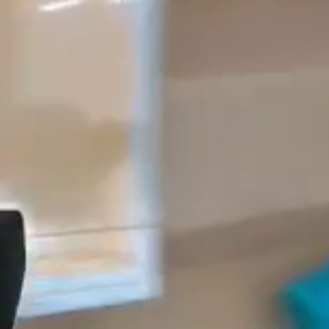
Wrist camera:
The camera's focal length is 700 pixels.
Of point (130, 194) and point (235, 57), is the latter farther from the camera?
a. Yes b. No
Answer: a.
Would you say point (218, 207) is behind the small framed card seen at (14, 108), depth-wise, from the camera's view?
a. Yes b. No
Answer: a.
For this image, determine the depth of point (121, 119).
a. 28.8 cm b. 47.1 cm c. 17.6 cm
Answer: c.
Is the distance from the camera to point (194, 175) smaller than the distance from the camera to point (145, 70)?
a. No b. Yes
Answer: a.
